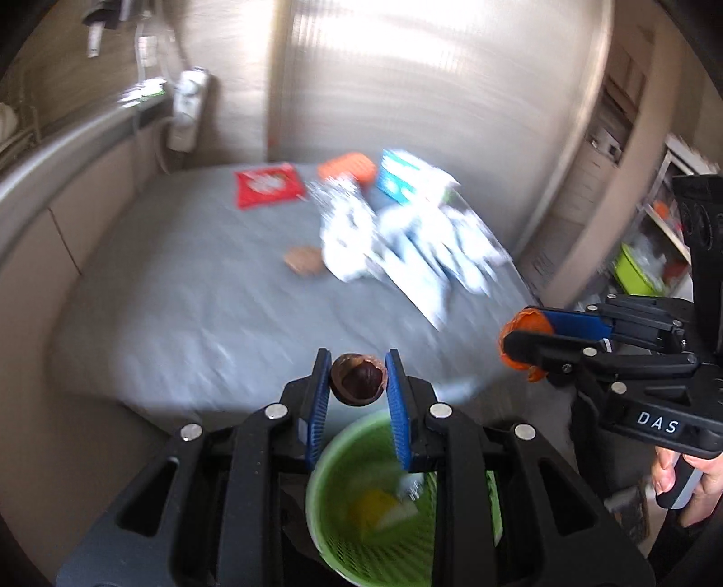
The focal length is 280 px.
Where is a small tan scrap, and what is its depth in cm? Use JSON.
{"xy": [304, 259], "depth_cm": 24.8}
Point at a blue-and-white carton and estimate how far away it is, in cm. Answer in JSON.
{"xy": [407, 179], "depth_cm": 35.7}
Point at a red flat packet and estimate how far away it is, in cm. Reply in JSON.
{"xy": [267, 184], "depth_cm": 36.2}
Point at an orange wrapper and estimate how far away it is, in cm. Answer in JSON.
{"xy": [347, 167], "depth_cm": 38.4}
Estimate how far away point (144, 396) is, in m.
0.16
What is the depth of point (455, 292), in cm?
28.0
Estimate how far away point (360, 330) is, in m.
0.23
